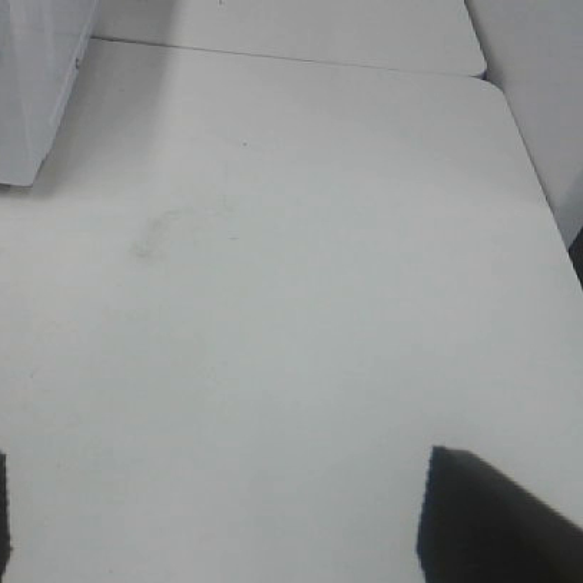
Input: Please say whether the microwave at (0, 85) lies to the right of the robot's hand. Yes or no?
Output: No.
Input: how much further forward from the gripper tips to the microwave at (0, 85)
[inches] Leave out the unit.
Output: 14.3
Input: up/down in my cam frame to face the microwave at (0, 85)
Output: up
